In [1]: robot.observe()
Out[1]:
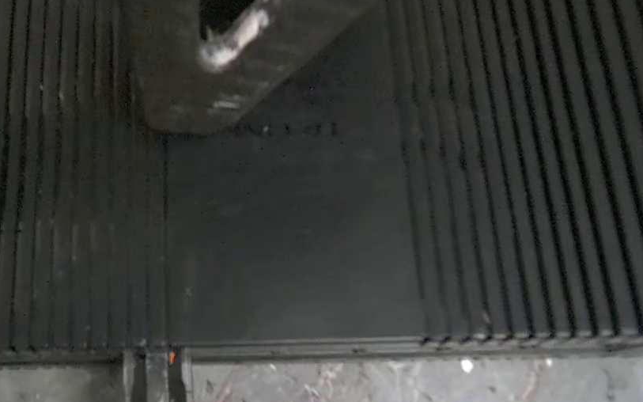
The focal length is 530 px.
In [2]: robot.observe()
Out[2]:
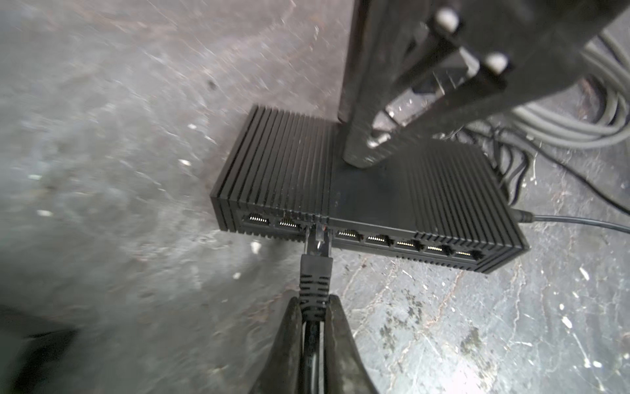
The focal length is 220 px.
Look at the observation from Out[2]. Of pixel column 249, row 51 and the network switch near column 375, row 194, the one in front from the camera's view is the network switch near column 375, row 194.
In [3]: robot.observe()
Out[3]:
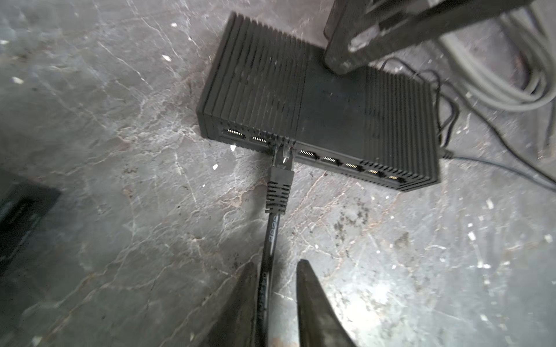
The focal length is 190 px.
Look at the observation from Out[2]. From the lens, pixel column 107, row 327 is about 10.3cm away.
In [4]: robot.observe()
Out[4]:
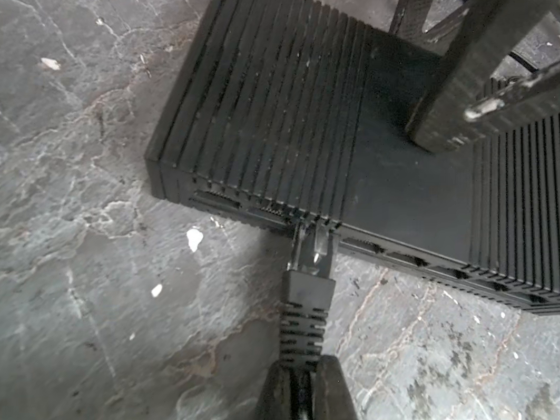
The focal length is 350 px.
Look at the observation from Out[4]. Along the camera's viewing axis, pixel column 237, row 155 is 9.0cm out.
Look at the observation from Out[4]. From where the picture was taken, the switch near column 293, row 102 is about 10.0cm away.
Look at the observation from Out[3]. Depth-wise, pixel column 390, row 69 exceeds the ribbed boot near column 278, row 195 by 7.4cm.
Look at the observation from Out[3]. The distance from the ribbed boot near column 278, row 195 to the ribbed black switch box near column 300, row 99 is 5.3cm.
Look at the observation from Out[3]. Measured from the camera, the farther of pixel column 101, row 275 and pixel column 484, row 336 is pixel column 484, row 336.
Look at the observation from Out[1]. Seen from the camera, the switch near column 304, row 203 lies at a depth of 9.8cm.
